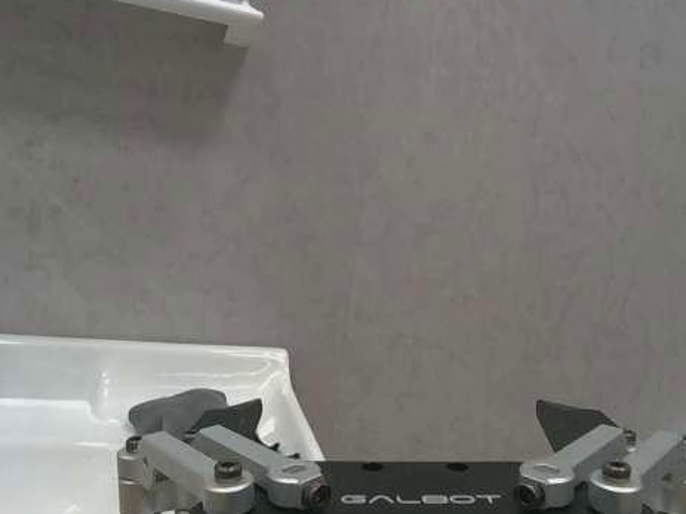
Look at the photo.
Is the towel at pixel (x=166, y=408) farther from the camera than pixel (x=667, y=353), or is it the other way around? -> From the camera's viewpoint, the farther of the towel at pixel (x=166, y=408) and pixel (x=667, y=353) is pixel (x=667, y=353).
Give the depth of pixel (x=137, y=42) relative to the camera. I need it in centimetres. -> Looking through the camera, pixel (x=137, y=42) is about 66.6 centimetres away.
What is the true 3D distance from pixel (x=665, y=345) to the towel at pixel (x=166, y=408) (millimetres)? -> A string stretched from pixel (x=665, y=345) to the towel at pixel (x=166, y=408) would measure 783 millimetres.
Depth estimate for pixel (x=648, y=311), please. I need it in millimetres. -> Pixel (x=648, y=311) has a depth from the camera of 902 millimetres.
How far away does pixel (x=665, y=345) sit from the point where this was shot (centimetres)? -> Pixel (x=665, y=345) lies at roughly 92.1 centimetres from the camera.
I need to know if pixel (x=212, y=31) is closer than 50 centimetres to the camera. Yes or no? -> No
